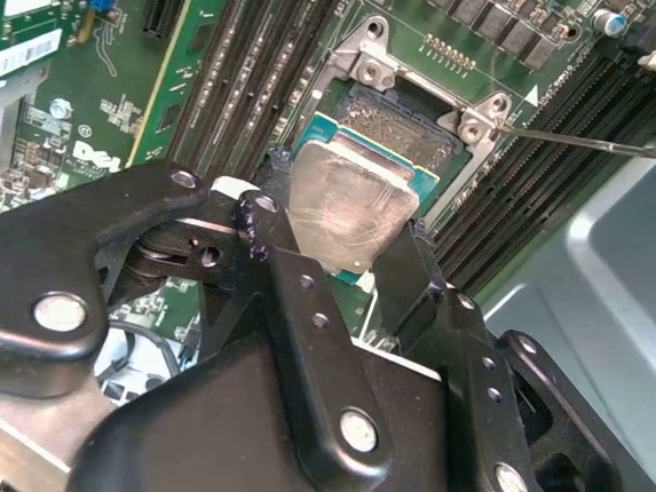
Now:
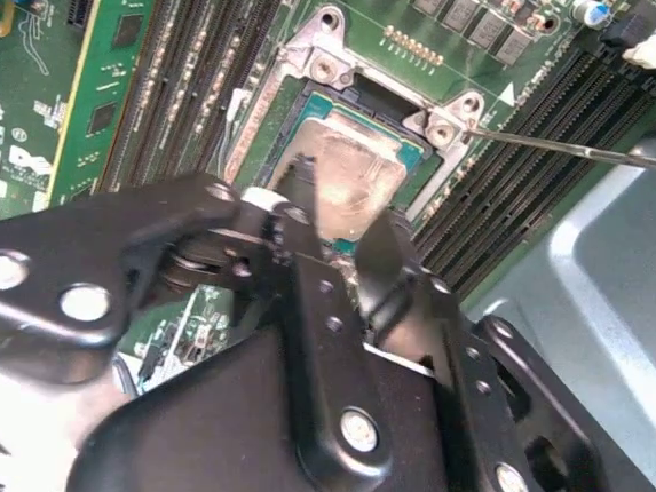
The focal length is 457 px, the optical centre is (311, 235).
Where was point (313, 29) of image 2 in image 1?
[360, 36]
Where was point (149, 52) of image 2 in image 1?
[212, 56]
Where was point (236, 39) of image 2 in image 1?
[290, 45]
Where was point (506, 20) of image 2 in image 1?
[534, 29]
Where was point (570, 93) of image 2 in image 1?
[589, 94]
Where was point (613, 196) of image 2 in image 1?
[626, 188]
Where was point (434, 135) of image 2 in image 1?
[465, 132]
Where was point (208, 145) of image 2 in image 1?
[260, 141]
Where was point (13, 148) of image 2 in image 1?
[77, 143]
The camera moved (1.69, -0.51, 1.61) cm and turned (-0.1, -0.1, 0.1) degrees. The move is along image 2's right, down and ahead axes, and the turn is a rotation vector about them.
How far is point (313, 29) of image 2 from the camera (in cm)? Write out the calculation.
Match in image 1: (360, 36)
Lens distortion: small
With the camera's turn undone = (360, 36) rotated by (0.1, 0.1, -0.1) degrees = (360, 35)
Parallax in x = 360 − 313 = 47 px
Pixels from centre = 360 − 311 = 49 px
Depth = (focal length × move right − pixels from centre × move ahead) / parallax = (457 × 1.69 − 49 × 1.61) / 47 = (772.33 − 78.89) / 47 = 693.44 / 47 = 14.8 cm
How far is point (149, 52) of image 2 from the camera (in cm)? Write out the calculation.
Match in image 1: (212, 56)
Lens distortion: small
With the camera's turn undone = (212, 56) rotated by (0.1, 0.1, -0.1) degrees = (212, 55)
Parallax in x = 212 − 149 = 63 px
Pixels from centre = 212 − 311 = -99 px
Depth = (focal length × move right − pixels from centre × move ahead) / parallax = (457 × 1.69 − (-99) × 1.61) / 63 = (772.33 − (-159.39)) / 63 = 931.72 / 63 = 14.8 cm
